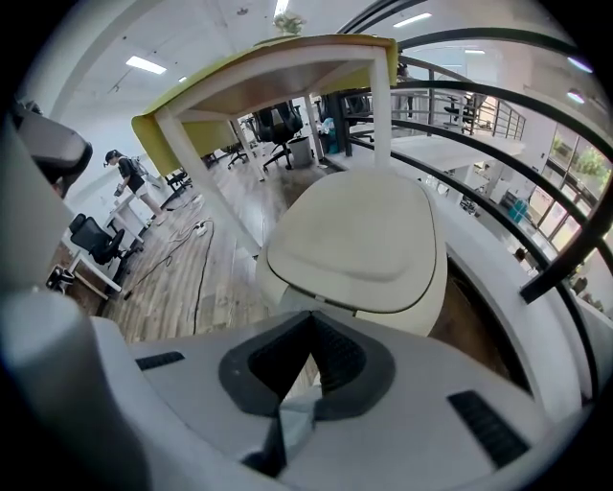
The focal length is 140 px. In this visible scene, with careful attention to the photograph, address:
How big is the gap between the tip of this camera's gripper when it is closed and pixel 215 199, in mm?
545

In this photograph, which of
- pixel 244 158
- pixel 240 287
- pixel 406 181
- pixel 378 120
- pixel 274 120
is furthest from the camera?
pixel 244 158

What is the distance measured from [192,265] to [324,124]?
168.1 cm

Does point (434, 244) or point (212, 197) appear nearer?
point (434, 244)

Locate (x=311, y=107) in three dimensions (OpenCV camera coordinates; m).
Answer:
(0.015, -1.310, 1.113)

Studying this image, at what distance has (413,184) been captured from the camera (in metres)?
0.188

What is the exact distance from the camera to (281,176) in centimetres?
143.1

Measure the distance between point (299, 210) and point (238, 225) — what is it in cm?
47.6

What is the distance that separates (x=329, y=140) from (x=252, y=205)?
952 mm

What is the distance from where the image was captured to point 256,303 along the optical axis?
0.557m

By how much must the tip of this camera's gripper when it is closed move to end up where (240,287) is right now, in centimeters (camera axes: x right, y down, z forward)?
(-32.2, 16.2, 52.6)

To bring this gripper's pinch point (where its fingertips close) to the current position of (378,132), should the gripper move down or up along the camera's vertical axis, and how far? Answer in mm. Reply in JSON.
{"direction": "up", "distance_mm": 476}

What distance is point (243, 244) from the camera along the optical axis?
0.661 metres

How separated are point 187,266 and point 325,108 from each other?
1.937 metres

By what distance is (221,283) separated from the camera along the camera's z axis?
0.675 metres

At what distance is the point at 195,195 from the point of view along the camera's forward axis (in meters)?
2.143

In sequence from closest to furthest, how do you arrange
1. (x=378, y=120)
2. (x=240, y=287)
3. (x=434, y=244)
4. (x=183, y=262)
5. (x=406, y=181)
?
(x=434, y=244)
(x=406, y=181)
(x=378, y=120)
(x=240, y=287)
(x=183, y=262)

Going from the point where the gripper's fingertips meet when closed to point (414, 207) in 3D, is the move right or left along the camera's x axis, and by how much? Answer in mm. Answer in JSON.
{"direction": "right", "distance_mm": 140}

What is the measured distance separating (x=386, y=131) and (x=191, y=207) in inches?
95.73

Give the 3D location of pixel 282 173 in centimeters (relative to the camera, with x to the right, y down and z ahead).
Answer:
(-31.2, -76.4, 150.0)

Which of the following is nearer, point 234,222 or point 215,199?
point 215,199

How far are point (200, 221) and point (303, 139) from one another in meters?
1.433

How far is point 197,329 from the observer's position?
0.524 metres

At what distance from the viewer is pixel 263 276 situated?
0.508 feet

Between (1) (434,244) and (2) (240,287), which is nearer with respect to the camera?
(1) (434,244)

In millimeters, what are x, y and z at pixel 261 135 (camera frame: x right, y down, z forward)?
(-521, -1149, 1315)

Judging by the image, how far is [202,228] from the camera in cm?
108.9
